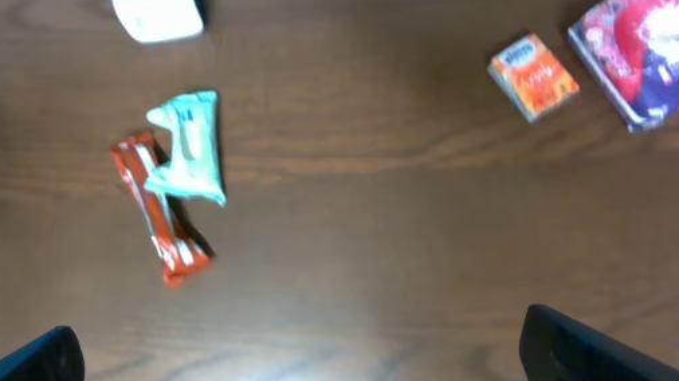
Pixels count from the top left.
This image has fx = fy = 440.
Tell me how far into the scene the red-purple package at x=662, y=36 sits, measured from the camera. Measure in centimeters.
about 39.3 centimeters
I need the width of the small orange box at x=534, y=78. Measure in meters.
about 0.078 meters
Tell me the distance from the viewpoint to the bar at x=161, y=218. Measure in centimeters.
about 45.2 centimeters
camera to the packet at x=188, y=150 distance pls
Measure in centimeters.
about 45.7 centimeters
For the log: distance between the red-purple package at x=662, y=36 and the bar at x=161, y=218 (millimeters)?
about 505 millimeters
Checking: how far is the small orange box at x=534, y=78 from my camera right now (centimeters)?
about 43.5 centimeters
